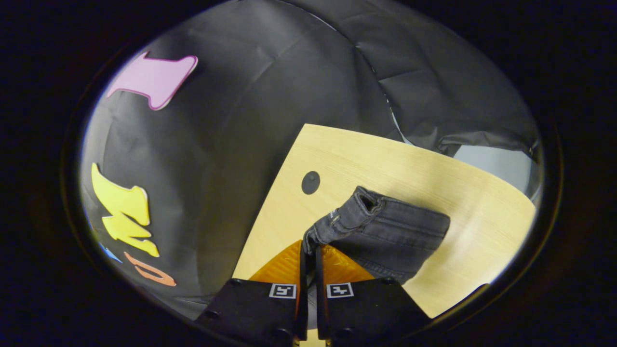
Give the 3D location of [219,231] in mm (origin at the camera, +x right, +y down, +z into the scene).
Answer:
(-274, 184, 385)

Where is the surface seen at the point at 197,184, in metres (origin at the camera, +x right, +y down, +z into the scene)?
(-0.268, 0.018, 0.301)

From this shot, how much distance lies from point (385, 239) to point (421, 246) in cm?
4.2

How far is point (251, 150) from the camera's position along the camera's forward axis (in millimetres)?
365

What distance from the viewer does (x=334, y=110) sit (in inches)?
16.93

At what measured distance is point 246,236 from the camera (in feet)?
1.520

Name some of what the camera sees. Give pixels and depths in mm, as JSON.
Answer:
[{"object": "jeans", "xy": [386, 236], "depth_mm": 128}]

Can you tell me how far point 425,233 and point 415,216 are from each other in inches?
0.94

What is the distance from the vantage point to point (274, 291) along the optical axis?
52 millimetres

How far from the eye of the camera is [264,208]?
1.446ft

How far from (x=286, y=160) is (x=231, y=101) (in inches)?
9.38

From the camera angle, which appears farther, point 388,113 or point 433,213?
point 388,113

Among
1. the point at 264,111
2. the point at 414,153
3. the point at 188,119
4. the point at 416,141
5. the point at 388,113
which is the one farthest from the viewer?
the point at 416,141

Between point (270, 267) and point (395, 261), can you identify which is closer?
point (270, 267)

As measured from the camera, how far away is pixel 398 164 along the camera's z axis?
0.207 metres

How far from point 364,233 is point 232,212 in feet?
1.251

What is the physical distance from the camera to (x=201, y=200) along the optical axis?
31.9cm

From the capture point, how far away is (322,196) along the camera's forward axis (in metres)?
0.299
